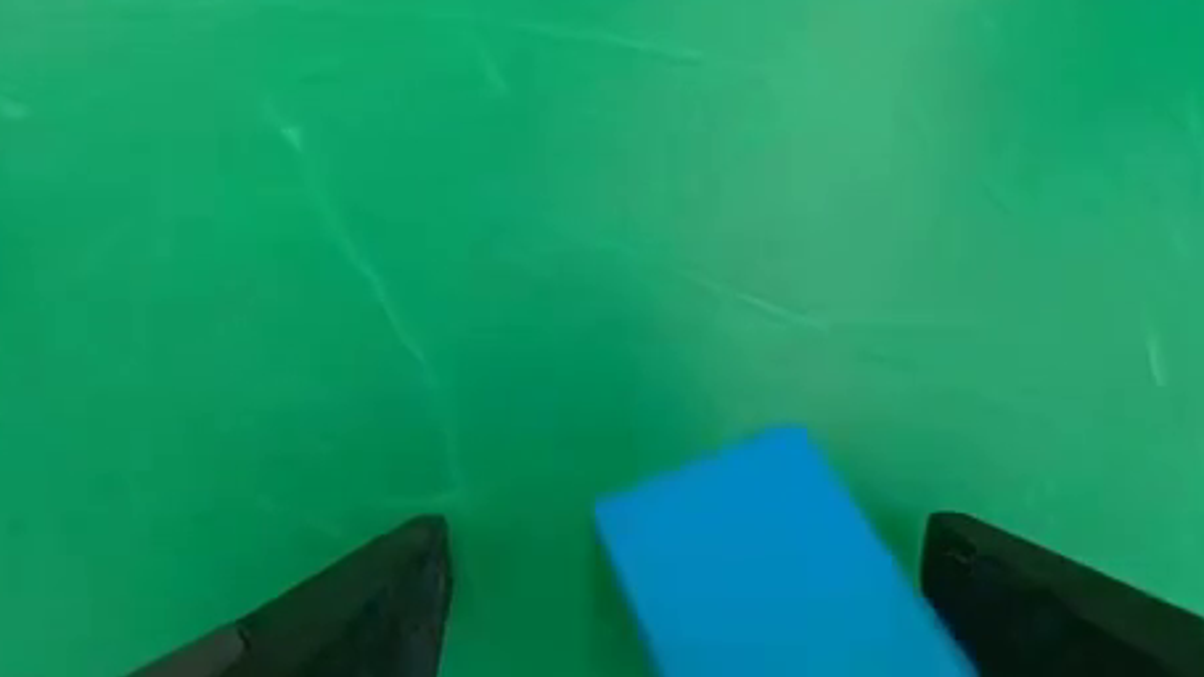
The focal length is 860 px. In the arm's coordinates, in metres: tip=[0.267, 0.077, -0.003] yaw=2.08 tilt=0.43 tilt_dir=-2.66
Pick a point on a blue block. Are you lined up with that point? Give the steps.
Blue block: at (781, 609)
Spot straight below the gripper: (682, 542)
Offset right in the image ≈ 0.009 m
Offset up in the image ≈ -0.005 m
Image right, in the arm's axes = (cos(yaw), sin(yaw)) = (cos(2.08), sin(2.08)) = (-0.487, 0.873)
Image up, in the arm's axes = (-sin(yaw), cos(yaw)) = (-0.873, -0.487)
Move = offset right · image right + offset up · image up = 0.009 · (-0.487, 0.873) + (-0.005) · (-0.873, -0.487) = (0.000, 0.010) m
New position = tip + move = (0.267, 0.077) + (0.000, 0.010) = (0.267, 0.087) m
Length of the move = √(0.000² + 0.010²) = 0.010 m
Lined up (within 0.02 m)? 0.010 < 0.02, so yes
